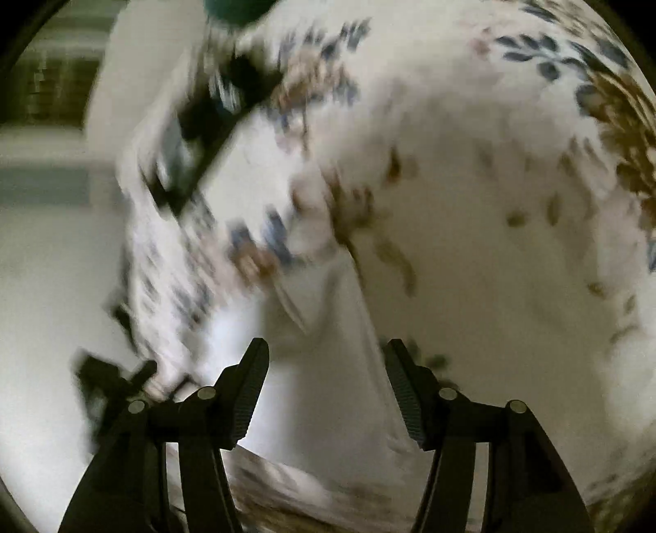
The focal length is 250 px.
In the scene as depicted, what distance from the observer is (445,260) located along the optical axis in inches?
6.48

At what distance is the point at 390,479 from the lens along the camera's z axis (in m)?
0.188

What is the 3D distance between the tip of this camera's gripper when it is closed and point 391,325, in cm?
8.1

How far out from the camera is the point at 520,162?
0.407 feet

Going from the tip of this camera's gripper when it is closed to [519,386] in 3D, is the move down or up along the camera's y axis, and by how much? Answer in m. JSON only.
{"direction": "down", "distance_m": 0.041}

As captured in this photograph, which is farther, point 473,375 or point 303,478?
point 303,478

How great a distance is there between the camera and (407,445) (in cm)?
18.0

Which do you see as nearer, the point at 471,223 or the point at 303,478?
the point at 471,223

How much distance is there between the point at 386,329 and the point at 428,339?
0.035 meters

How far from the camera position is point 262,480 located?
12.04 inches

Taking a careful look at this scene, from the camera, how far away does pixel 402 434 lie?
184 mm

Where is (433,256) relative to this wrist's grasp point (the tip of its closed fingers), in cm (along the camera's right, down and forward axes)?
(7.8, -5.3, 4.1)

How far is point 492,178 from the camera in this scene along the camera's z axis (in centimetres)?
13.9

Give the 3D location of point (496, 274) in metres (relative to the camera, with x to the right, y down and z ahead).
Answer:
(0.117, -0.004, 0.143)

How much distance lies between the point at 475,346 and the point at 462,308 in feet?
0.097

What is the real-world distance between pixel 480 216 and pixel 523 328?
0.276ft

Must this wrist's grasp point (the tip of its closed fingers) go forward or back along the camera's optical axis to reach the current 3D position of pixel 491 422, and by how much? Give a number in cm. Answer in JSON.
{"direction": "back", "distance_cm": 7.2}

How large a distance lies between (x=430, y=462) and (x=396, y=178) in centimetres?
24.8

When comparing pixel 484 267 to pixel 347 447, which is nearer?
pixel 484 267

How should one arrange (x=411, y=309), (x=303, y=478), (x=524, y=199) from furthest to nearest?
(x=303, y=478)
(x=411, y=309)
(x=524, y=199)

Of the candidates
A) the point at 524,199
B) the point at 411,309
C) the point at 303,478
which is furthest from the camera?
the point at 303,478

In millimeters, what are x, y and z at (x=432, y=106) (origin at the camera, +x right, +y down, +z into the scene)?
(91, -145, 159)

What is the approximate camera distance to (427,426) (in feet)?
0.215

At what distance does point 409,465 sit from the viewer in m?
0.178

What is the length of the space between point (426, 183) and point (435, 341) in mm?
120

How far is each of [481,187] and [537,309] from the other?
0.094m

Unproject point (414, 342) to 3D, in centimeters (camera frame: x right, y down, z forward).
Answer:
(6.9, 4.8, 18.1)
